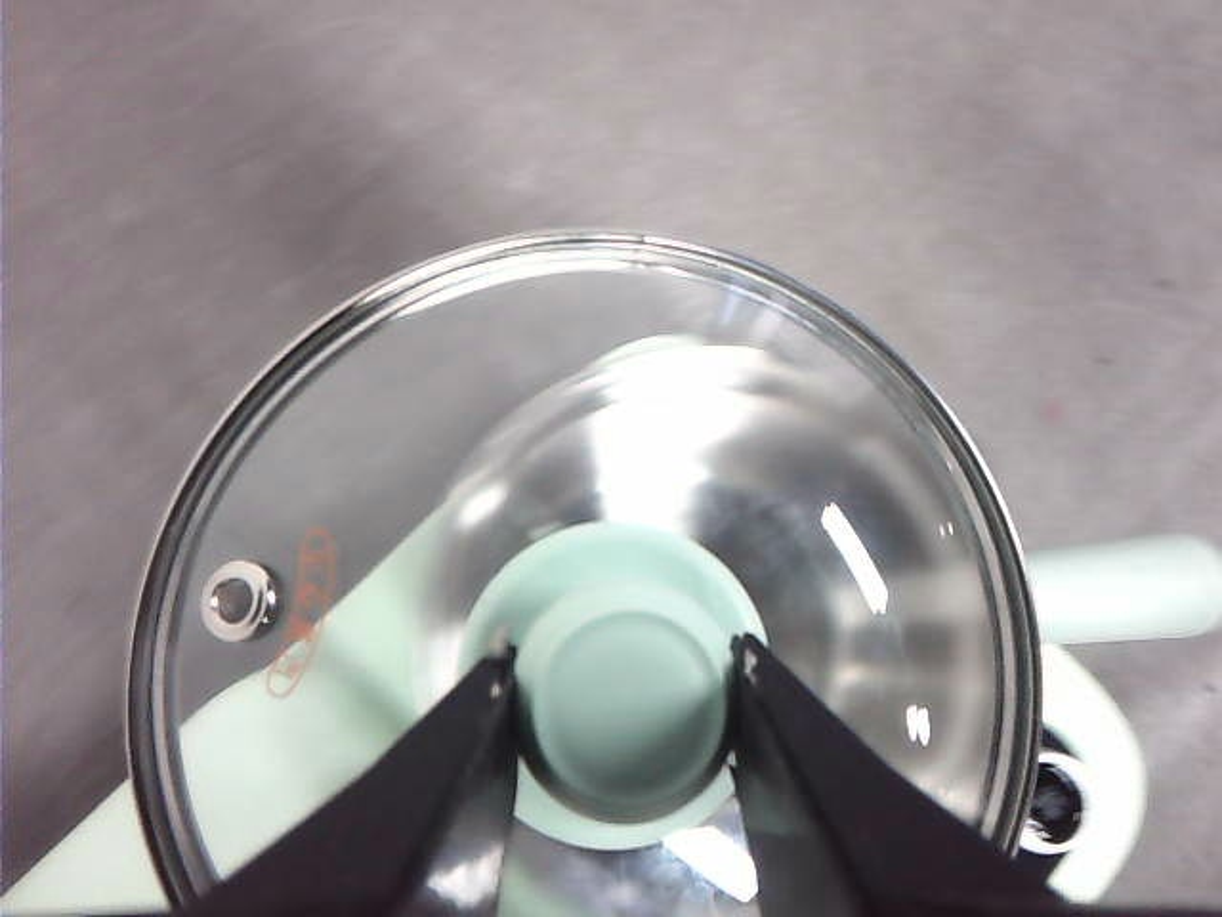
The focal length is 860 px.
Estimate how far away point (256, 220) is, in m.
0.390
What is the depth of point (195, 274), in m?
0.383
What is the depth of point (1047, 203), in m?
0.418
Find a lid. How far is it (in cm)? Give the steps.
Position in the image: (596, 449)
Edges: (147, 574), (1020, 574)
Size in pixels = 1020 - 147 = 873 px
Physical size ≈ 15.5 cm
Distance from the camera = focal length × physical size / size in pixels = 860 × 15.5 / 873 = 15.3 cm
